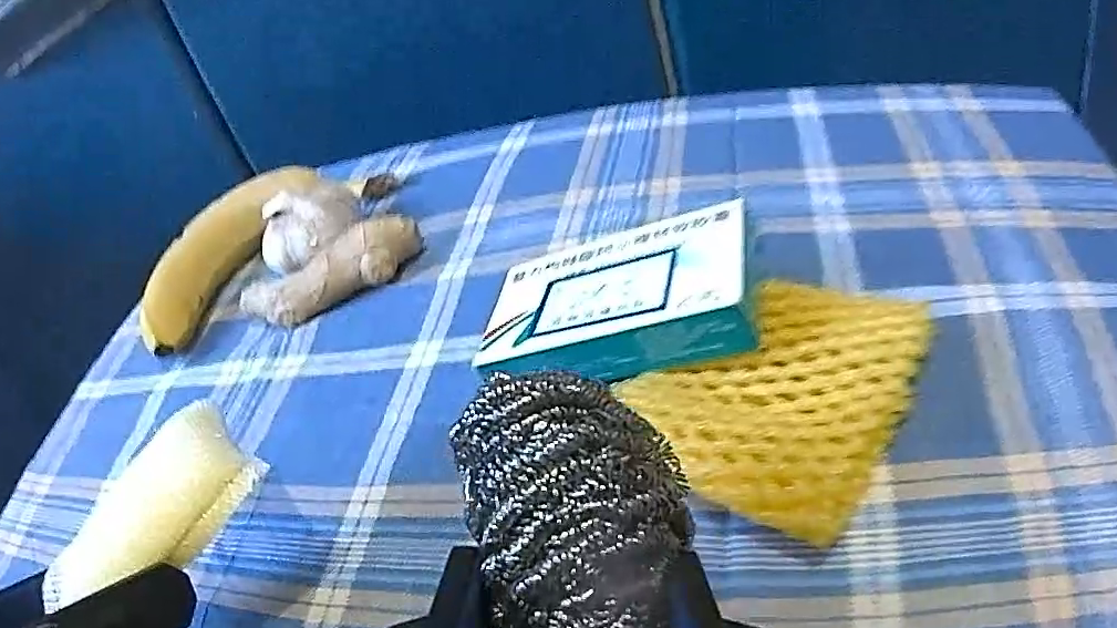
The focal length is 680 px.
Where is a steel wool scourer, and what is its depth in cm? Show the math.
Location: (570, 536)
Edges: (483, 571), (692, 527)
Apparent size = √((692 - 483)² + (571 - 527)²) = 214 px
Actual size ≈ 3.8 cm
Depth = focal length × actual size / apparent size = 680 × 3.8 / 214 = 12.1 cm
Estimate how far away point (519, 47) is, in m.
0.496
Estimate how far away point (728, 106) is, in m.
0.323
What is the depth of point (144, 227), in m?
0.559
